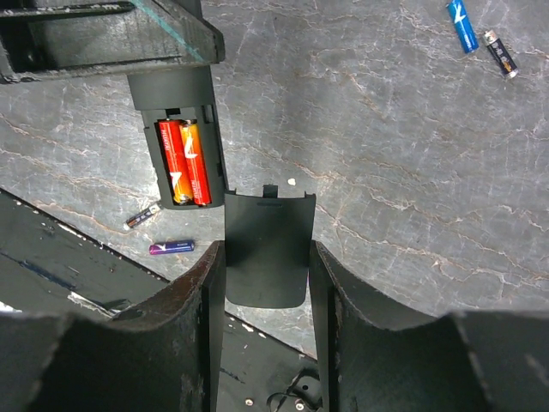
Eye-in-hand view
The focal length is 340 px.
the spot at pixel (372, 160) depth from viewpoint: 30.0 centimeters
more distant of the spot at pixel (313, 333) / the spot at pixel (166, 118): The spot at pixel (313, 333)
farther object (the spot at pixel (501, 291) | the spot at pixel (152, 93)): The spot at pixel (501, 291)
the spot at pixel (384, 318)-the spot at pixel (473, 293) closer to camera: The spot at pixel (384, 318)
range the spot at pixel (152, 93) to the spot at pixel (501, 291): 34.8 centimeters
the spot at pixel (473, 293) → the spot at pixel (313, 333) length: 16.1 centimeters
